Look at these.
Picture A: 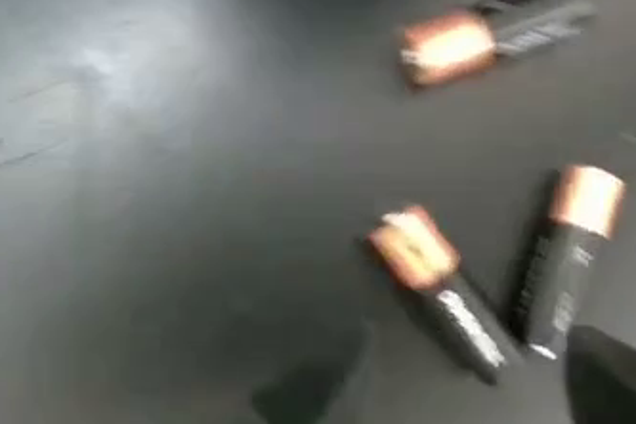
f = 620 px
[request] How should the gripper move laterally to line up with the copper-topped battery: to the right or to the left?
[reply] Right
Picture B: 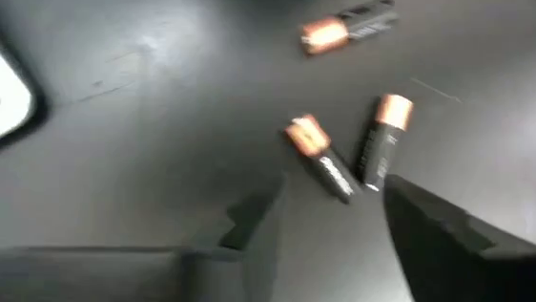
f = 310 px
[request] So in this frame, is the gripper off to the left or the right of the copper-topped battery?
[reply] Left
